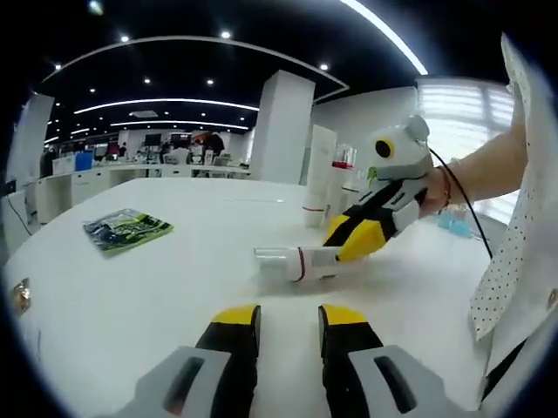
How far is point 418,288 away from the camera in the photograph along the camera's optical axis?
16.7cm

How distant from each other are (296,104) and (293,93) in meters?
0.192

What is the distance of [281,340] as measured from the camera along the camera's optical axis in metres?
0.098

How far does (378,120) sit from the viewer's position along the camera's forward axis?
221.2 centimetres

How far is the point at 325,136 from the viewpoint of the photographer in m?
0.301

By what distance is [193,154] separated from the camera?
2.891m

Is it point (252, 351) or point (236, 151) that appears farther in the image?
point (236, 151)

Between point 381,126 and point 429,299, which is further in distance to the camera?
point 381,126

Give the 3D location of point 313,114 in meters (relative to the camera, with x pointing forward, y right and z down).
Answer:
(3.403, 0.554, -2.219)

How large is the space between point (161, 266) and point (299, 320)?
13.4 centimetres

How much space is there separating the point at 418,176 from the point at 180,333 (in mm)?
256

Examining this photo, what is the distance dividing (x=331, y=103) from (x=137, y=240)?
3753 millimetres

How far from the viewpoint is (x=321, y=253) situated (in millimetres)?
155

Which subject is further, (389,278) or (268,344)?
(389,278)

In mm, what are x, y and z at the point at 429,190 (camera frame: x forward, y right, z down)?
(165, 165, -34)

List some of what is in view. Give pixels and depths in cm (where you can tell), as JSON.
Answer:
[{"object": "slim white bottle", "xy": [284, 261], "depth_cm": 14.5}, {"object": "green magazine", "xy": [126, 229]}, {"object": "red cap", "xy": [344, 165], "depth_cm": 32.4}, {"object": "dotted sleeve", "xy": [519, 261]}, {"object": "white table", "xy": [174, 296], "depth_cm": 11.2}]

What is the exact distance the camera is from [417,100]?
1642mm

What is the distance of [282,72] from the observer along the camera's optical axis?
2226mm
